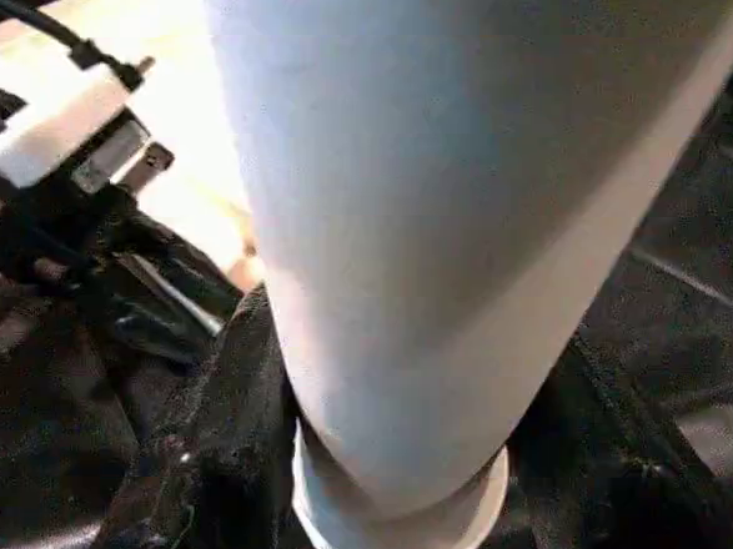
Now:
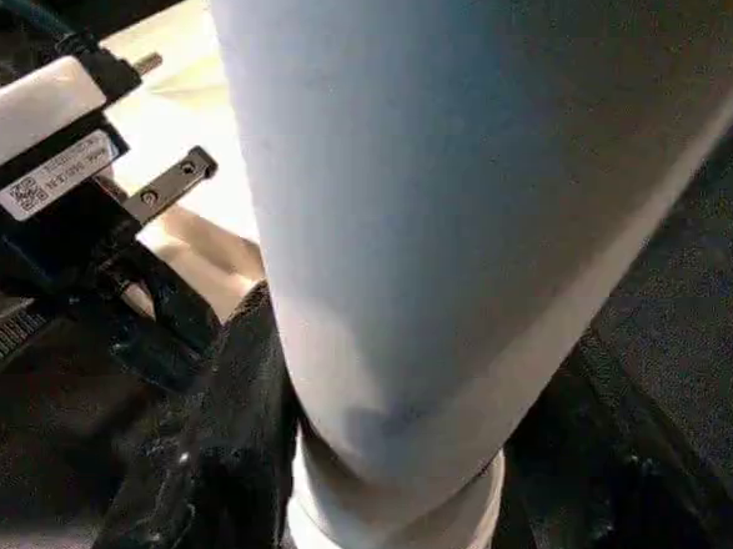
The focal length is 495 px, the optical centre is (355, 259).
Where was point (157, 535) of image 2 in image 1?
on the gripper
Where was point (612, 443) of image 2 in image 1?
on the gripper
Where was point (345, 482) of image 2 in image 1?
on the gripper
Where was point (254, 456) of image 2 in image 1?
on the gripper
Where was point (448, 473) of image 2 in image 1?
on the gripper
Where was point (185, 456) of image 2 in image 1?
on the gripper
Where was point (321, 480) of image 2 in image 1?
on the gripper
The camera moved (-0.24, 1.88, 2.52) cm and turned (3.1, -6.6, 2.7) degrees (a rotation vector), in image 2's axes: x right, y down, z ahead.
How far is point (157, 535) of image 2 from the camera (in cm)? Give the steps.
Match in image 1: it moves with the camera, so can't triangulate
Depth ≈ 5.3 cm
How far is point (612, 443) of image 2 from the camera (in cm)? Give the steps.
Match in image 1: it moves with the camera, so can't triangulate
Depth ≈ 6.6 cm
